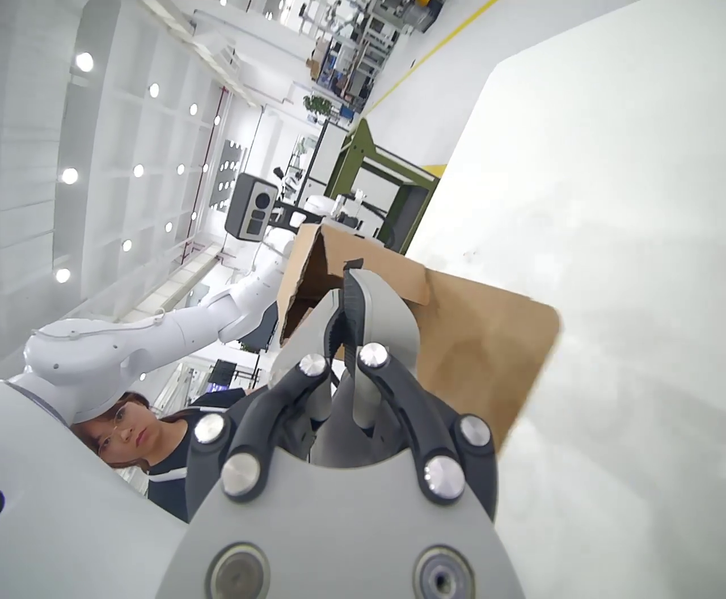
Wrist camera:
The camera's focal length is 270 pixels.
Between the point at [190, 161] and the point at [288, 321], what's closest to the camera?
It looks like the point at [288, 321] is nearer.
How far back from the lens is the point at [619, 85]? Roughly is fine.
Estimated at 255 mm.
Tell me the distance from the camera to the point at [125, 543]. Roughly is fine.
Maybe 219 mm.
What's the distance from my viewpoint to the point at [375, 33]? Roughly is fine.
4249 mm.
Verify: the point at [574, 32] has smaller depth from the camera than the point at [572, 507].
nope
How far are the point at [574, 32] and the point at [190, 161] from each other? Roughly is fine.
Looks like 6915 mm.
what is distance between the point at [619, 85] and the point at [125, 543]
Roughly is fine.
They're about 668 mm apart.
